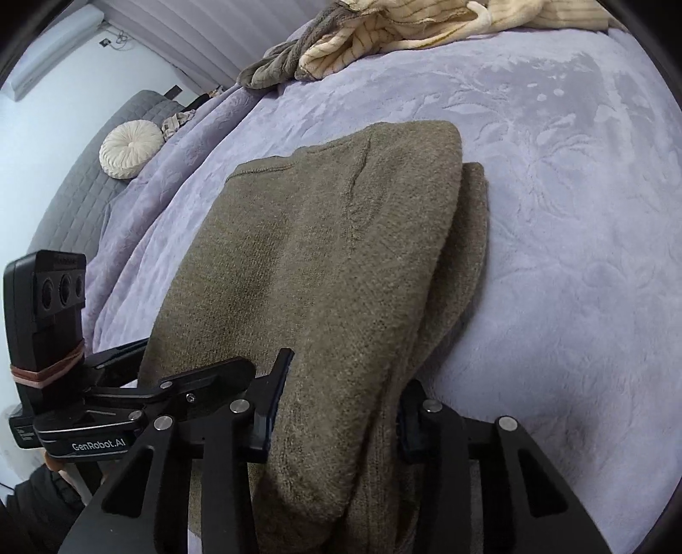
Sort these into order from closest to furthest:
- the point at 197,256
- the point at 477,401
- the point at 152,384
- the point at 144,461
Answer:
1. the point at 144,461
2. the point at 477,401
3. the point at 152,384
4. the point at 197,256

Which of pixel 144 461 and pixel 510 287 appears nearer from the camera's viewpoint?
pixel 144 461

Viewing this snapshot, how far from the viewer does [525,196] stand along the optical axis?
0.103 metres

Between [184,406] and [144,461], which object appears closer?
[144,461]

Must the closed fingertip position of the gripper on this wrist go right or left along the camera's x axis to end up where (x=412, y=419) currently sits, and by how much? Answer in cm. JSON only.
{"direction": "right", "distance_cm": 2.4}

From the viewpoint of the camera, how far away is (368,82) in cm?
19.8

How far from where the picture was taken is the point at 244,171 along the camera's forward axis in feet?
0.670

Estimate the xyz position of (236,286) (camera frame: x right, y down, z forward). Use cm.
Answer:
(-5.6, -0.3, 14.4)

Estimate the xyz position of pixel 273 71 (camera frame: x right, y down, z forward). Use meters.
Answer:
(-0.113, -0.414, 0.353)

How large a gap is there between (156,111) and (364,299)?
1806 millimetres

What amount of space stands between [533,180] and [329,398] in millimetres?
147

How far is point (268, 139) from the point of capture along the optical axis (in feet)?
0.962

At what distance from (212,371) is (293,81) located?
0.519 metres

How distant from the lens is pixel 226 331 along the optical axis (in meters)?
0.137

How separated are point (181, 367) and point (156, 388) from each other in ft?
0.087

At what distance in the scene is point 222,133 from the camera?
18.75 inches

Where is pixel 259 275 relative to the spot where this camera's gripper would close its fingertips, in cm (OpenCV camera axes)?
(-4.4, -4.6, 1.9)

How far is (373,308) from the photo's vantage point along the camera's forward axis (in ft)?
0.279

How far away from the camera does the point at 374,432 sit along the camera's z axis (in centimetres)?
7.4

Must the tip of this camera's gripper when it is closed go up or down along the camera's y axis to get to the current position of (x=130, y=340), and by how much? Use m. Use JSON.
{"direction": "down", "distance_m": 0.045}

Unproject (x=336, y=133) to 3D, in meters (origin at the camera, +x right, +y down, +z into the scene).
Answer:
(0.003, -0.141, 0.202)

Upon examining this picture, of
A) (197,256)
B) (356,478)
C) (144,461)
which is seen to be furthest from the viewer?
(197,256)

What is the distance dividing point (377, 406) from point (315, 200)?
12.3cm

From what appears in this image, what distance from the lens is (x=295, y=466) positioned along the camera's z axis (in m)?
0.066

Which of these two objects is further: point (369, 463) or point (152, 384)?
point (152, 384)

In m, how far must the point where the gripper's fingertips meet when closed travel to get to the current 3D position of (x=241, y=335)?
0.054

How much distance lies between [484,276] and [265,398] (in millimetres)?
105
